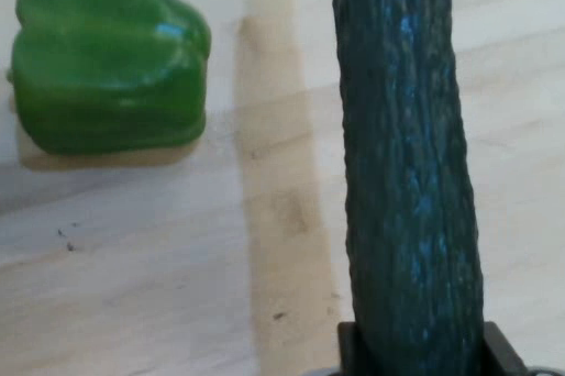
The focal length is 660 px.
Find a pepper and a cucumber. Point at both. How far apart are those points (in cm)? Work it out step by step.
Pepper: at (109, 64), depth ≈ 26.1 cm
Cucumber: at (410, 190), depth ≈ 15.9 cm
Offset across the image ≈ 11.6 cm
Depth offset = 26.1 - 15.9 = 10.2 cm
Distance = sqrt(offset across the image^2 + depth offset^2) = sqrt(11.6^2 + 10.2^2) = 15.4 cm
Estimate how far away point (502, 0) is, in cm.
37.5
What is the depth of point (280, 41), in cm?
34.5
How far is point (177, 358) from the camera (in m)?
0.294
